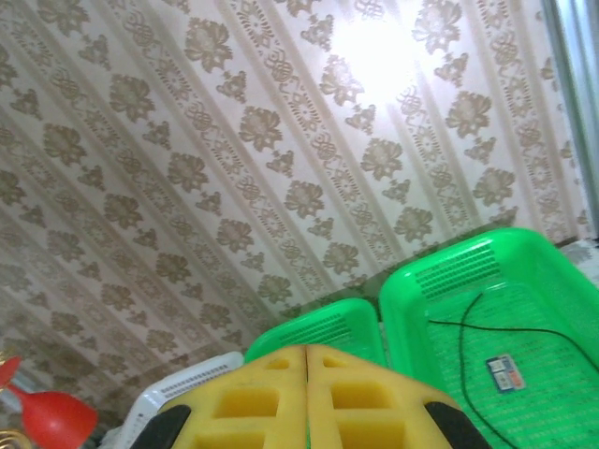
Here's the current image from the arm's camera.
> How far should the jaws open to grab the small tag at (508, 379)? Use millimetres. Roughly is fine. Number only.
34
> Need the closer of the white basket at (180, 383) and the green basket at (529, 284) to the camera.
green basket
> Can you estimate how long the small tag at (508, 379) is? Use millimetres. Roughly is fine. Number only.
49
